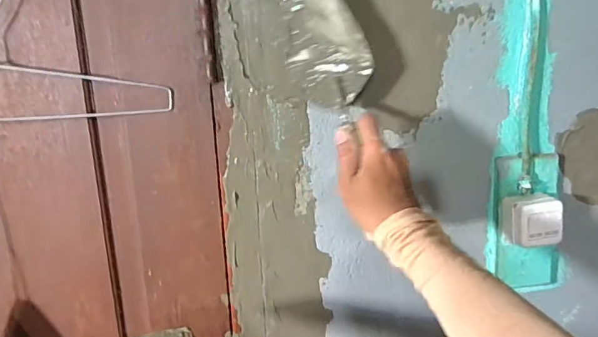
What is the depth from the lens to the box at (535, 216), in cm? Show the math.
Opposite edges: (500, 221), (563, 221)
Actual span across the view ≈ 8.0 cm
Span in the image = 563 - 500 = 63 px
Focal length ≈ 460 px
Distance = focal length × actual span / span in the image = 460 × 8.0 / 63 = 58.4 cm
